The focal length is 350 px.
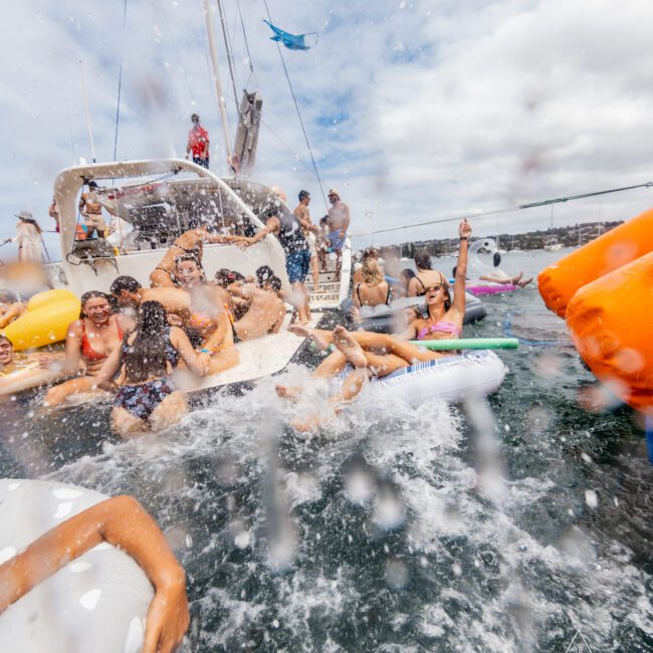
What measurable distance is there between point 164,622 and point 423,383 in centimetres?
298

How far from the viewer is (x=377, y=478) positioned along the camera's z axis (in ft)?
9.18

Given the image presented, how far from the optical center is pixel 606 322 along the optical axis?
194 cm

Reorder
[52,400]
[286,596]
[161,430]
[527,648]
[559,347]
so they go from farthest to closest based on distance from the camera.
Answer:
[559,347] > [52,400] > [161,430] > [286,596] > [527,648]

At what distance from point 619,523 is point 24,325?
8059mm

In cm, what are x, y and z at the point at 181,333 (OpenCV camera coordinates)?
(-163, 7, 394)

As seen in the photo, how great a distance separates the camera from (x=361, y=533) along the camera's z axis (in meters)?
2.24

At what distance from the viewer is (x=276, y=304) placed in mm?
5961

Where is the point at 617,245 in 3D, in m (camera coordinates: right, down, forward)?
(2.22, -0.62, 2.69)

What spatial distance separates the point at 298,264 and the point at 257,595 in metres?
6.45

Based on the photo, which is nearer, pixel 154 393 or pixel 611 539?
pixel 611 539

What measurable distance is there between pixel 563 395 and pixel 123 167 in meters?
7.46

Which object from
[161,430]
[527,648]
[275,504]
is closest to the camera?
[527,648]

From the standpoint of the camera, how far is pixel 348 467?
9.68 feet

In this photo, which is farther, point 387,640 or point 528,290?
point 528,290

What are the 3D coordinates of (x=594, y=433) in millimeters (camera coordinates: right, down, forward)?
(2479, 991, 3260)

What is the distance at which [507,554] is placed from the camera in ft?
6.64

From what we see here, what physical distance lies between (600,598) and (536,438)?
1.65 meters

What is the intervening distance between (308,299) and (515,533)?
18.0 feet

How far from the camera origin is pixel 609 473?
8.83 ft

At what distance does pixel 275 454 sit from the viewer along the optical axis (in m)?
3.18

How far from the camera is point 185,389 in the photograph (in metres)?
4.10

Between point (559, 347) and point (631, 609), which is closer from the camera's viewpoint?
point (631, 609)
